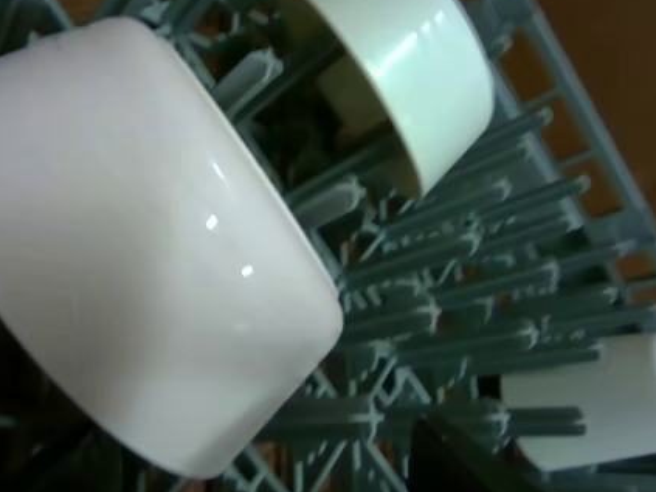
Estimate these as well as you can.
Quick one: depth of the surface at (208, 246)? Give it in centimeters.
8.5 cm
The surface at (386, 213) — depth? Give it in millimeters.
305 mm
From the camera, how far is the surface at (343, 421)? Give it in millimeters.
149 mm
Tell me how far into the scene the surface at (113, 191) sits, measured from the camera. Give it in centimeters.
8.0 cm
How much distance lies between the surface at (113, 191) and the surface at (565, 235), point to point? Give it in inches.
15.7 in
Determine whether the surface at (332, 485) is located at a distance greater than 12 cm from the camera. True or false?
True
